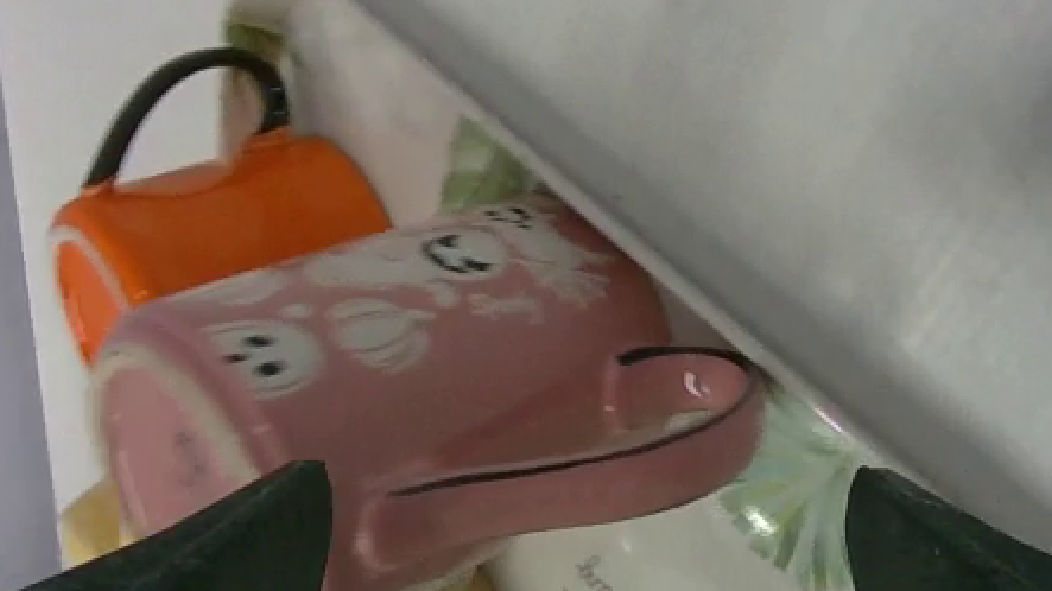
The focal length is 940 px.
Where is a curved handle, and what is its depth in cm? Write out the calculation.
Location: (642, 471)
Edge pixels: (370, 508), (761, 398)
Size in pixels = √((761 − 370)² + (508 − 398)²) = 406 px
Physical size ≈ 8.6 cm
Depth = focal length × physical size / size in pixels = 940 × 8.6 / 406 = 19.9 cm
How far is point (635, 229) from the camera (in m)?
0.246
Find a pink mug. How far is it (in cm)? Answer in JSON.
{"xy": [483, 376], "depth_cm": 20.2}
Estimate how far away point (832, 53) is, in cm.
19.4
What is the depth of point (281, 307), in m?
0.189
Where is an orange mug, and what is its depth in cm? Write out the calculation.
Location: (172, 233)
Edge pixels: (52, 245), (295, 137)
Size in pixels = √((295 − 52)² + (245 − 137)²) = 266 px
Physical size ≈ 8.3 cm
Depth = focal length × physical size / size in pixels = 940 × 8.3 / 266 = 29.3 cm
